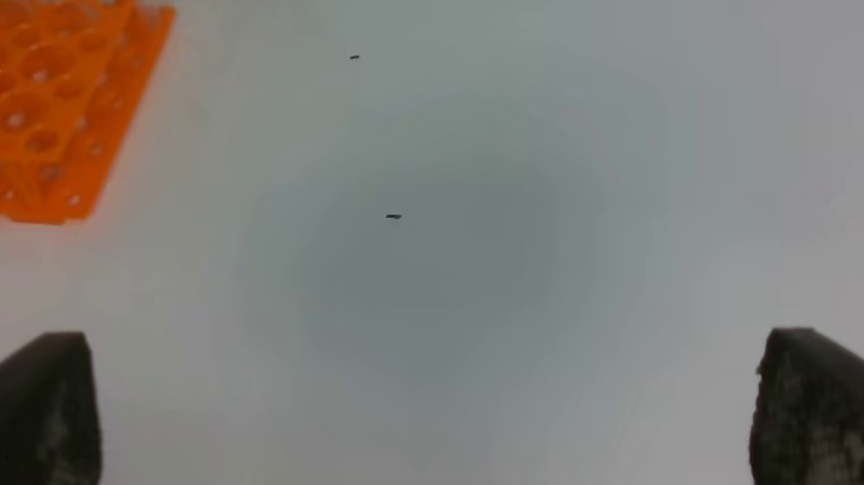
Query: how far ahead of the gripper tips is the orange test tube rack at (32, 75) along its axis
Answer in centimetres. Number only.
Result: 36.5
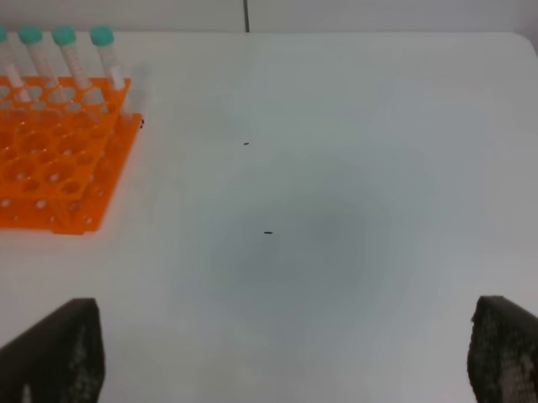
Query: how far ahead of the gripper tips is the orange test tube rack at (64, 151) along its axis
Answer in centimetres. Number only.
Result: 36.6
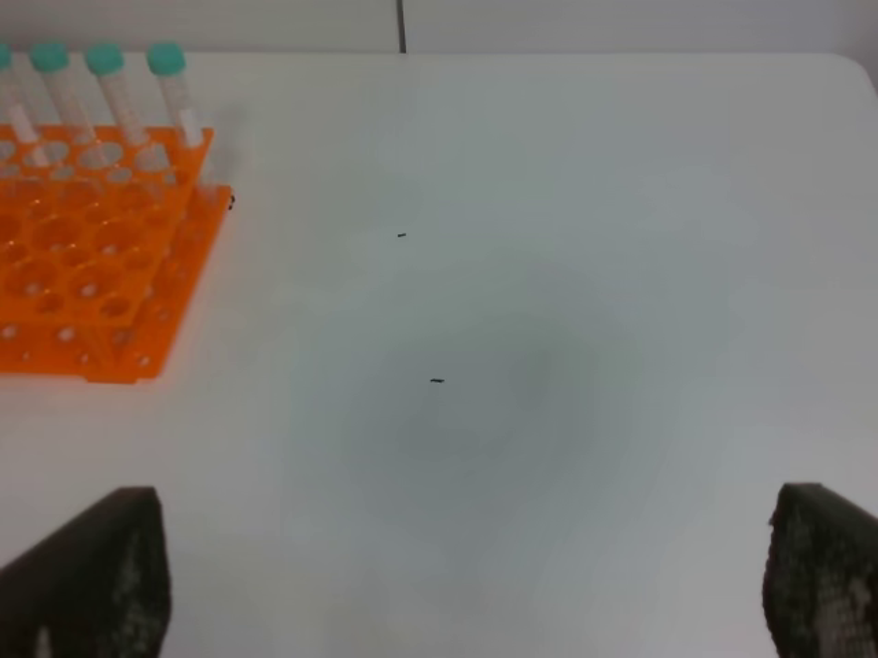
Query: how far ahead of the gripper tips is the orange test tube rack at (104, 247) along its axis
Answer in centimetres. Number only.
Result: 36.7
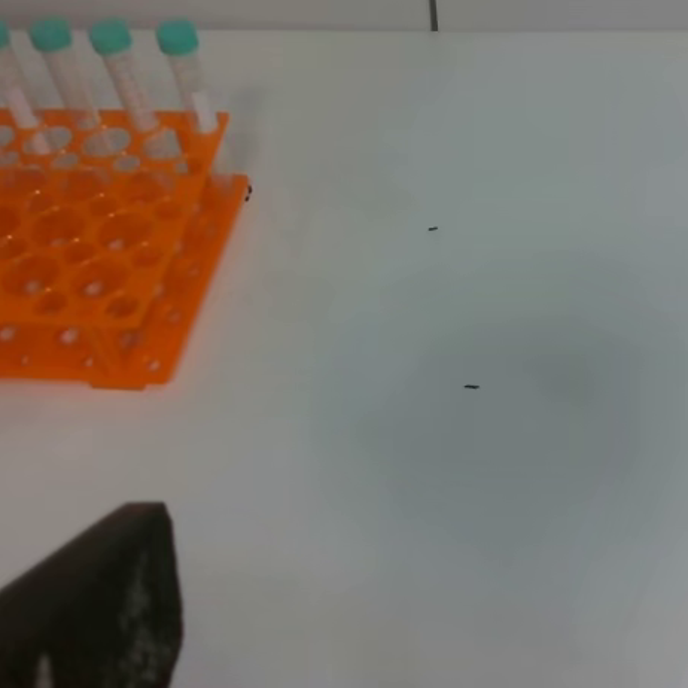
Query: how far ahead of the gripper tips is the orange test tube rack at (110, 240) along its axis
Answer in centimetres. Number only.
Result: 36.6
